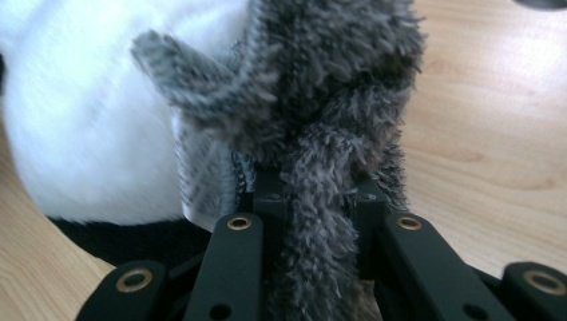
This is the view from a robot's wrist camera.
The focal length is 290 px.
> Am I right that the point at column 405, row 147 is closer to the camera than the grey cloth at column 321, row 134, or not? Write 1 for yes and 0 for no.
0
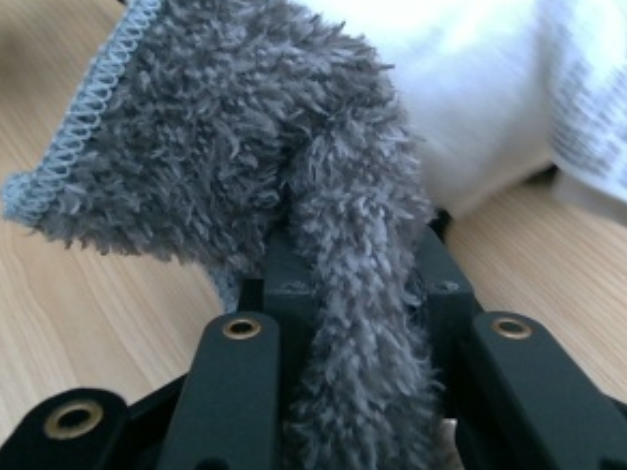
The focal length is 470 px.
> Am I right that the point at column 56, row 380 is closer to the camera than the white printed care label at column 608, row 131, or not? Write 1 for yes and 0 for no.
0
